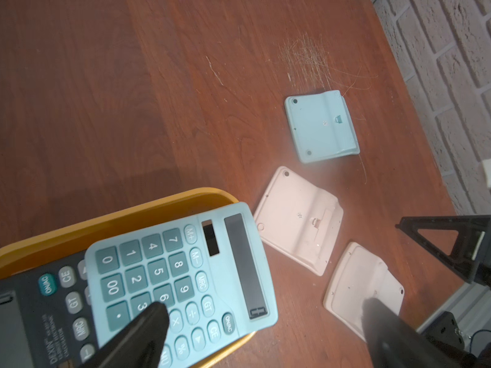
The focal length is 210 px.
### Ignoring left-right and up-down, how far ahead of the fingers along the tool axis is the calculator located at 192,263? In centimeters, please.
8.0

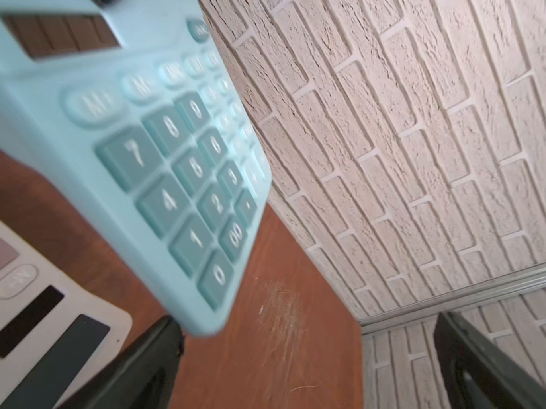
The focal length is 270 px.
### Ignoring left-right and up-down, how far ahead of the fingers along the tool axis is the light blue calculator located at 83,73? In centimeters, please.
2.5

